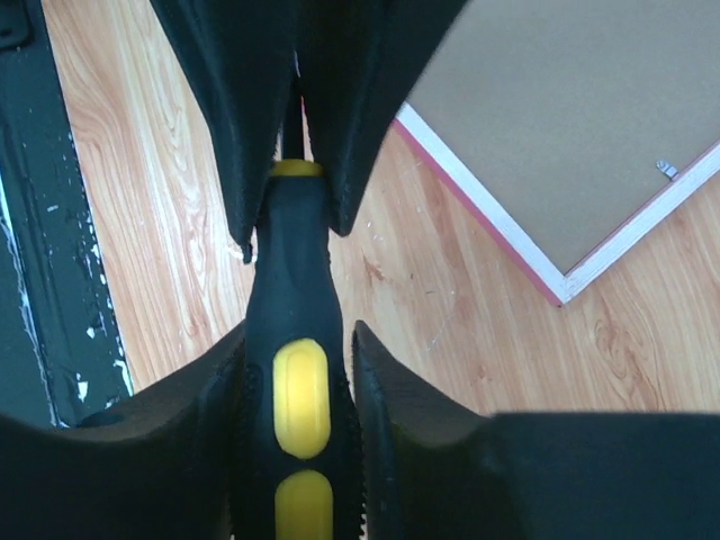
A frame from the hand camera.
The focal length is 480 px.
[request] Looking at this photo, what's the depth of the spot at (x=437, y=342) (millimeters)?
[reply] 375 mm.
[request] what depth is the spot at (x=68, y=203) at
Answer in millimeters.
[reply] 368 mm.
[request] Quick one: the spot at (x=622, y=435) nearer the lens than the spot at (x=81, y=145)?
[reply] Yep.
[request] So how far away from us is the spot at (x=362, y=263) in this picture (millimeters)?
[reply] 376 mm.
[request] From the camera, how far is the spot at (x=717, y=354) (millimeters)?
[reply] 384 mm.
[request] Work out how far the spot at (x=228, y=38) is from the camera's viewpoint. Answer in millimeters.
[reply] 65 mm.
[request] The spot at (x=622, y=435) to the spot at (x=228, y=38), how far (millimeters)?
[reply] 64 mm.
